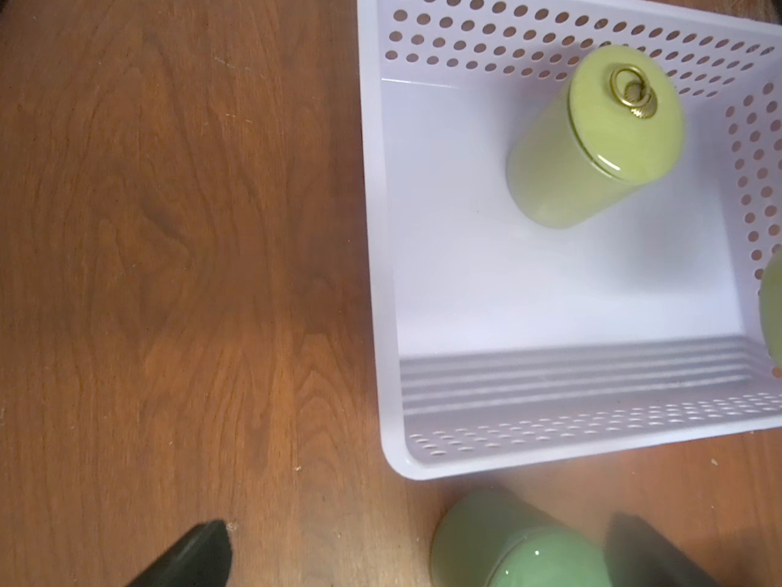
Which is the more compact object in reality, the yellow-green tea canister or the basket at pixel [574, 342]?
yellow-green tea canister

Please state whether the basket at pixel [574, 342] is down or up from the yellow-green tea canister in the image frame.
down

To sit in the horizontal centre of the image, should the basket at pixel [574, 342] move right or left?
left

